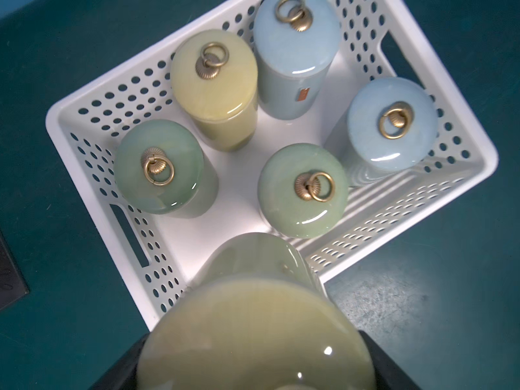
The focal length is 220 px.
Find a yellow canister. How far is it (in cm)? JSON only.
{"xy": [214, 64], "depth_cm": 17.7}
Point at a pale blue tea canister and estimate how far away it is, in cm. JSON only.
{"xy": [297, 27], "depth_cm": 18.0}
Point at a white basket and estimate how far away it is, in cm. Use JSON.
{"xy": [177, 242], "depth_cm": 26.9}
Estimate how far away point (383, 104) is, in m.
0.184
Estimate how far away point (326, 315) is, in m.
0.067
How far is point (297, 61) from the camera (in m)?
0.186
